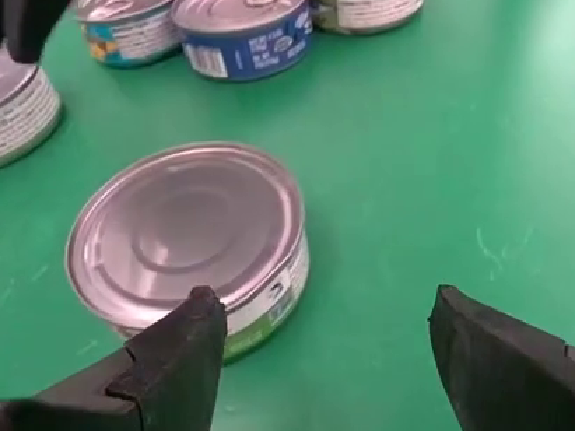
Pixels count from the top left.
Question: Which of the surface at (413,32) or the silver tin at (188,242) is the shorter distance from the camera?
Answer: The silver tin at (188,242) is closest.

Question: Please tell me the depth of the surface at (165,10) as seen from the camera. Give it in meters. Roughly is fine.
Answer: The surface at (165,10) sits about 0.29 m away.

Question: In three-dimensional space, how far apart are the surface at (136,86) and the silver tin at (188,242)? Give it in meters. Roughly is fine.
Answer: 0.19 m or so.

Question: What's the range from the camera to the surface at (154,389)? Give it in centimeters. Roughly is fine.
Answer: Estimated at 6 cm.

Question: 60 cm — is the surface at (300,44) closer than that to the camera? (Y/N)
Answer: Y

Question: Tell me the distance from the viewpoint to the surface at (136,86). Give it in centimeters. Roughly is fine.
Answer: I'd estimate 29 cm.

